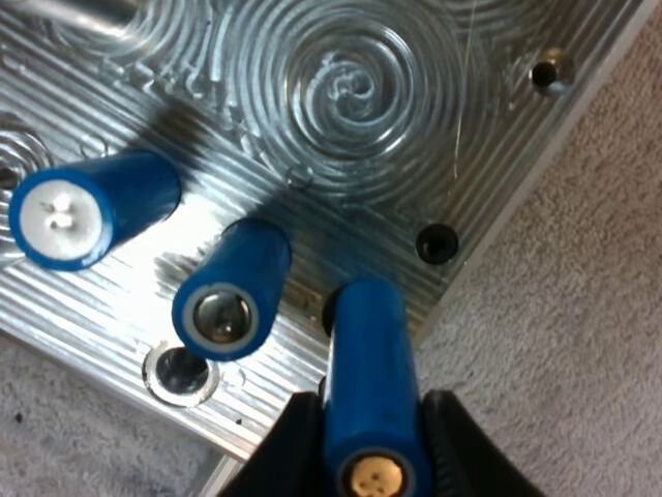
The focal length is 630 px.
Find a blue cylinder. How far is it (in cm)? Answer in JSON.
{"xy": [74, 211], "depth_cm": 10.7}
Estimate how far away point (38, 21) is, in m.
0.14
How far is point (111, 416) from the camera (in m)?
0.22
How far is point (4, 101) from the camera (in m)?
0.14
